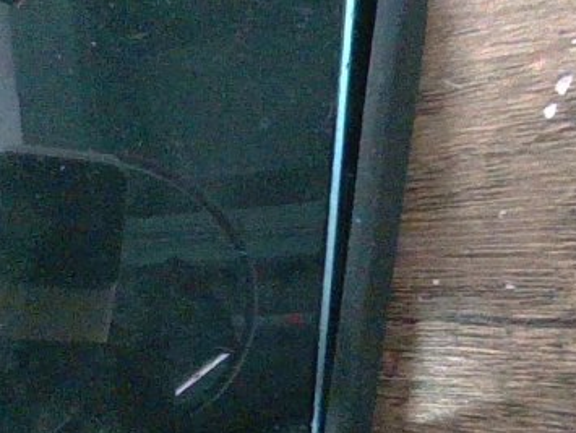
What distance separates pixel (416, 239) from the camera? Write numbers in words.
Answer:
Nine centimetres
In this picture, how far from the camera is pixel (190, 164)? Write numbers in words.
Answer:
Ten centimetres
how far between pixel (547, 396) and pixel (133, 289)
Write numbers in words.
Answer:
Six centimetres
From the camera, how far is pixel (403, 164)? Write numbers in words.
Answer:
Nine centimetres
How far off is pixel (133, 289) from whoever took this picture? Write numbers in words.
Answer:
Ten centimetres
